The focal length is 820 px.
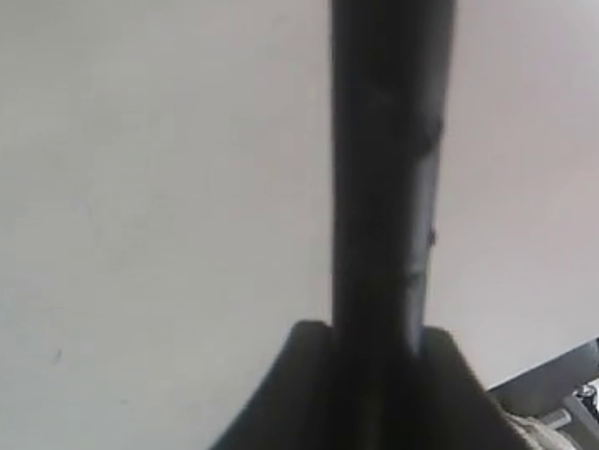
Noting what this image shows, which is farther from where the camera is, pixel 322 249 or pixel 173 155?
pixel 322 249

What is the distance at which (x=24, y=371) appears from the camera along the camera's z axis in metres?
0.205

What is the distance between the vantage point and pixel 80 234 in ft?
0.572

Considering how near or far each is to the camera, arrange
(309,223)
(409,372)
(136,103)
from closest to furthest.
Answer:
(409,372) → (136,103) → (309,223)

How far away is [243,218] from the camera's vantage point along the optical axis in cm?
19.0

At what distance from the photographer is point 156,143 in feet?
0.529

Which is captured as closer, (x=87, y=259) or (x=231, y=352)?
(x=87, y=259)

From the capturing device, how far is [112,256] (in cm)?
18.3

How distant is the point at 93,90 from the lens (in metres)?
0.146

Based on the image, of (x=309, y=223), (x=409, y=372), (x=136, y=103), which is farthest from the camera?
(x=309, y=223)

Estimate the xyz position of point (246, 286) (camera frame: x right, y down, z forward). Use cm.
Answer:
(-1.4, 1.6, 21.4)

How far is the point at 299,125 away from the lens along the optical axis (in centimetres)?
17.2

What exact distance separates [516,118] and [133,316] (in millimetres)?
107

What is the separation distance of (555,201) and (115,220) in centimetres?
13.5

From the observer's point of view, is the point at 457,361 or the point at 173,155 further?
the point at 173,155

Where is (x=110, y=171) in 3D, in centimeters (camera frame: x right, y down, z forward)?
(-3.6, -1.0, 16.3)

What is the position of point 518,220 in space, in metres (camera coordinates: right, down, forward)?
(0.067, -0.001, 0.244)

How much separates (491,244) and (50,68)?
15.2 centimetres

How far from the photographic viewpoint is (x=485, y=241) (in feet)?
0.807

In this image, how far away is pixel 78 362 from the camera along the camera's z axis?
21.1 centimetres

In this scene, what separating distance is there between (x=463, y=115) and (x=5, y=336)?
115 millimetres

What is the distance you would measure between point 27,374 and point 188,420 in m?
0.067

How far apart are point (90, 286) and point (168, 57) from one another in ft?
0.214
